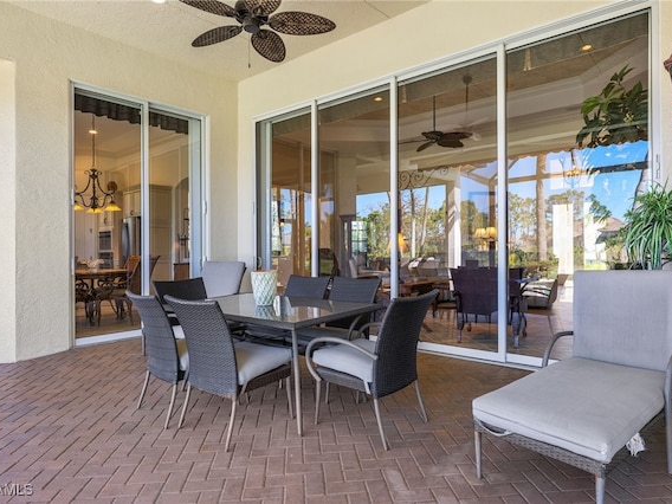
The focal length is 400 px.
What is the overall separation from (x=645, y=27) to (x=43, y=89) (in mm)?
5715

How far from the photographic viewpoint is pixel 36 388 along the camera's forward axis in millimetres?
3258

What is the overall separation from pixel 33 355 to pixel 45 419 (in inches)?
75.5

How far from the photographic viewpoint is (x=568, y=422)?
168 centimetres

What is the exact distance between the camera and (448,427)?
253 cm

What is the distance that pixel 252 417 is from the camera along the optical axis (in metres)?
2.72

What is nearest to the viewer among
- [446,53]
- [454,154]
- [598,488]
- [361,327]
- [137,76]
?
[598,488]

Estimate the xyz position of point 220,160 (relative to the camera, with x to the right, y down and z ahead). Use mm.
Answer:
(-1767, -1405, 6118)

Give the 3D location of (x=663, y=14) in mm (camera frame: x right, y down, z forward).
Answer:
(2470, -1793, 3070)

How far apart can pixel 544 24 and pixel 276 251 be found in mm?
4322

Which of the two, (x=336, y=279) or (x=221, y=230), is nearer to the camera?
(x=336, y=279)

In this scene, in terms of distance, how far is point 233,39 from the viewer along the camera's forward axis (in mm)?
4852

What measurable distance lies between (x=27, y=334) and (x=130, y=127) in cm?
292

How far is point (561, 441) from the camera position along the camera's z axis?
1.68m

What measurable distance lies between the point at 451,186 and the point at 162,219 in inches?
244

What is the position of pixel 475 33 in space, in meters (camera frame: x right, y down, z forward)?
(1.35, -2.13, 3.93)

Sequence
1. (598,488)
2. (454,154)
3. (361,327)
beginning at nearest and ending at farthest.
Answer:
(598,488) → (361,327) → (454,154)

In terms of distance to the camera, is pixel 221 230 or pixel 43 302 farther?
pixel 221 230

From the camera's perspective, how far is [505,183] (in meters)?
3.92

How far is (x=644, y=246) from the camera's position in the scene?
276 centimetres

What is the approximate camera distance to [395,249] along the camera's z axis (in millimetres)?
4781

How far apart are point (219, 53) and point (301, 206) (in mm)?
2322

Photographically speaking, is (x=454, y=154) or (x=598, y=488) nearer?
(x=598, y=488)
